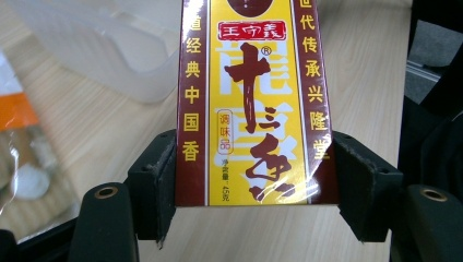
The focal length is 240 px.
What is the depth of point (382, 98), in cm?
26.7
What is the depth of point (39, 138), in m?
0.19
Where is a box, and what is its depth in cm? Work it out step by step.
Position in the image: (256, 157)
Opposite edges: (178, 103), (328, 103)
Span in pixels = 328 - 178 = 150 px
True span ≈ 5.2 cm
Distance from the camera = focal length × true span / span in pixels = 240 × 5.2 / 150 = 8.3 cm
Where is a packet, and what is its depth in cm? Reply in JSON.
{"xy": [37, 195], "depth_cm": 16.7}
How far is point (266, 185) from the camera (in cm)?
7.5
